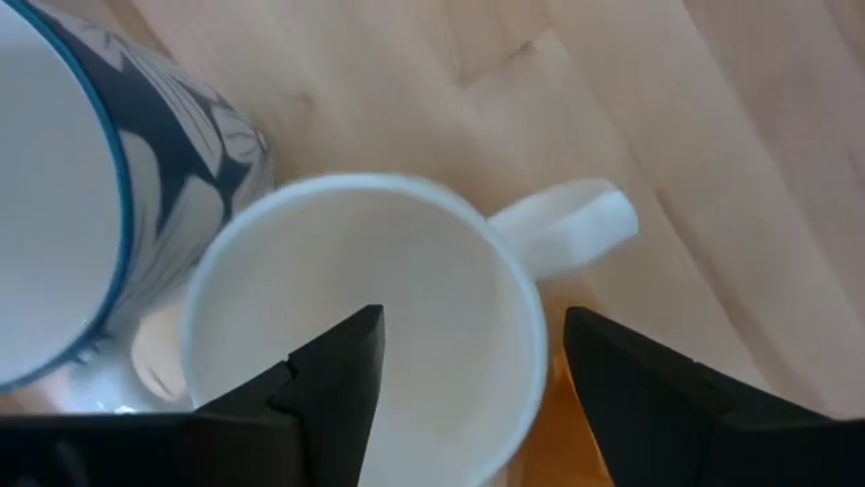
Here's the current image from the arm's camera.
**Question:** How would the gripper need to translate, in its own coordinates, for its tips to touch the handle near (562, 225)? No need to be exact.
**Answer:** Right 0.02m, then up 0.02m, then forward 0.01m

**Question:** How would the gripper need to translate, in its own coordinates, for its tips to touch the light blue mug near (137, 163)? No need to be exact.
**Answer:** Left 0.07m, then up 0.04m, then back 0.01m

**Question:** How would the gripper need to translate, in its own coordinates, for its tips to touch the white cup near (353, 241)? No need to be exact.
**Answer:** Left 0.03m, then up 0.01m, then forward 0.03m

